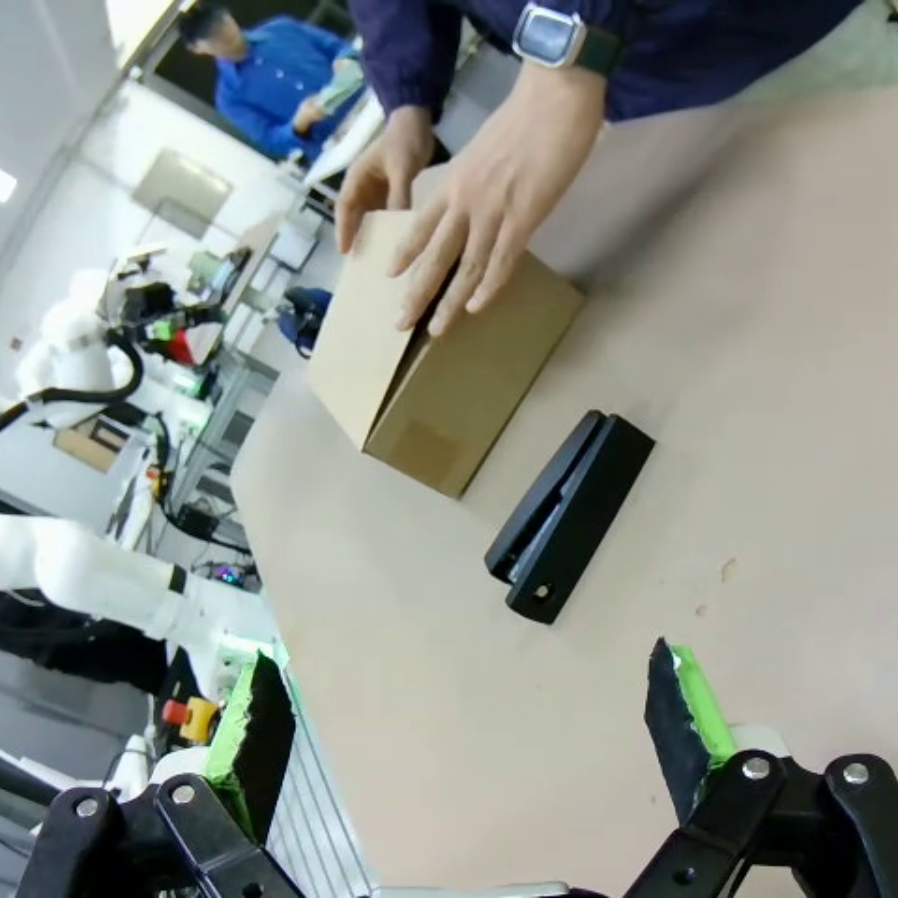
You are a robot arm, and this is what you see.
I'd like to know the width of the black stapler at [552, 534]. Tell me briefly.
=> The black stapler at [552, 534] measures 5.1 centimetres across.
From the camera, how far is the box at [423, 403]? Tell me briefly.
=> The depth at the box at [423, 403] is 47.4 centimetres.
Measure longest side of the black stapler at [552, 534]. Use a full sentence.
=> The real-world length of the black stapler at [552, 534] comes to approximately 11.9 centimetres.
